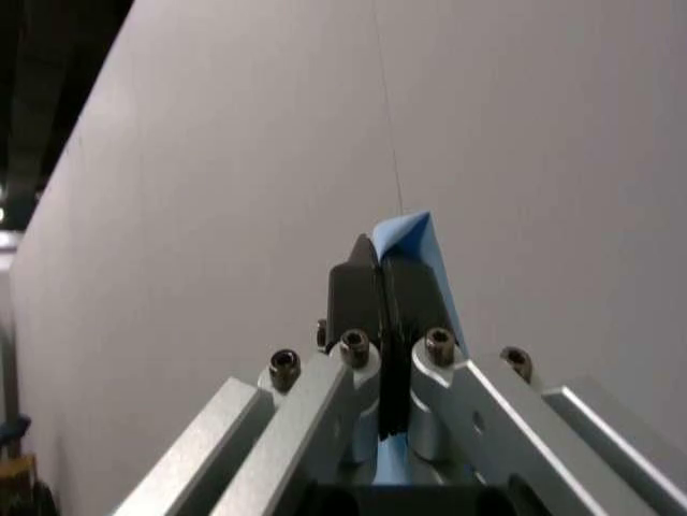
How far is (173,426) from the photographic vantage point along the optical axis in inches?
45.41

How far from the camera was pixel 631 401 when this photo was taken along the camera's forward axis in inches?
15.72

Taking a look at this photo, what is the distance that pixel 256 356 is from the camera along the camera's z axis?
2.934ft

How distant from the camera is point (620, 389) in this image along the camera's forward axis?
1.329 feet
